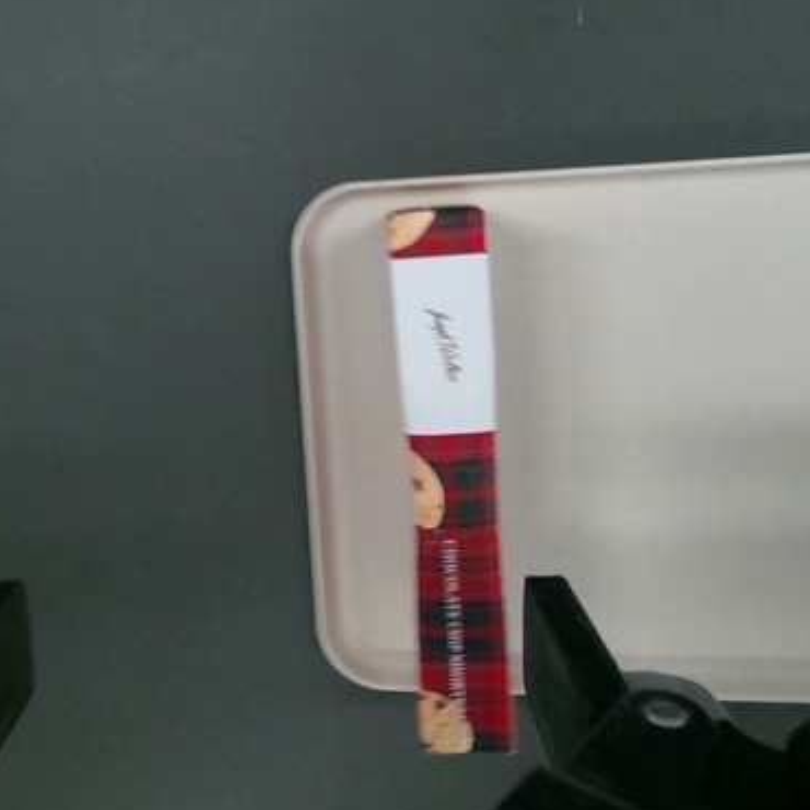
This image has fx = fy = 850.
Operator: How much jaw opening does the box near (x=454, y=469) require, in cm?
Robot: About 3.3 centimeters.
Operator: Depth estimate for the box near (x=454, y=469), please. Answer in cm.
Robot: About 33.9 centimeters.
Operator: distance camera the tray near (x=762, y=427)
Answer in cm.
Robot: About 39.6 centimeters.
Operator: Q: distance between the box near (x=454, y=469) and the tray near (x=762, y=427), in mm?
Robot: About 164 millimeters.
